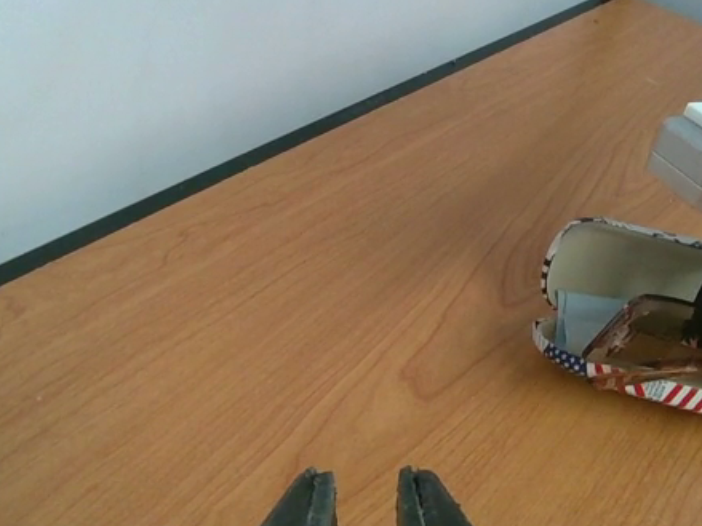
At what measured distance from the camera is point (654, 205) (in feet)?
1.570

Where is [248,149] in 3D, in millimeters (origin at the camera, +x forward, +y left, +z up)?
(496, 80, 89)

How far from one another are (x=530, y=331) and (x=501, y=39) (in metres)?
0.442

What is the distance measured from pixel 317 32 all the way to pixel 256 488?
34.3cm

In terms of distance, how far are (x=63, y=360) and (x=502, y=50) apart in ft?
1.798

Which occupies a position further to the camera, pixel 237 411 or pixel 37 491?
pixel 237 411

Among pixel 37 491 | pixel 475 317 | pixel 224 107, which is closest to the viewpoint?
pixel 37 491

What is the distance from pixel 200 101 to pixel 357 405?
0.241m

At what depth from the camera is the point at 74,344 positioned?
32.3 centimetres

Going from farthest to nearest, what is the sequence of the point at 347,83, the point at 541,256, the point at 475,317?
the point at 347,83 → the point at 541,256 → the point at 475,317

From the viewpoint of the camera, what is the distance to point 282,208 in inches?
16.56

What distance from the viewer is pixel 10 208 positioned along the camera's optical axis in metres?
0.369

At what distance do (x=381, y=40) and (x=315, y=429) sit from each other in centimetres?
36.5

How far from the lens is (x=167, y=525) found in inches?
10.38

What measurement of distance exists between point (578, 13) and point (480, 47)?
18.9cm

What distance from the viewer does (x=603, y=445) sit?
1.045ft

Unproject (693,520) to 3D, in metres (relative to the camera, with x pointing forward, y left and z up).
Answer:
(0.294, -0.166, -0.124)

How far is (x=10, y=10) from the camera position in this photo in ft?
1.013

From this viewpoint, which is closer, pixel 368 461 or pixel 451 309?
pixel 368 461

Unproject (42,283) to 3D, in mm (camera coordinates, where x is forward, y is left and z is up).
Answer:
(349, 172, -12)

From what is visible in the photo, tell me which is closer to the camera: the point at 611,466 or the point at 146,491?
the point at 146,491

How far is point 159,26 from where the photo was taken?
0.375 m

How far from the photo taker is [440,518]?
74 millimetres
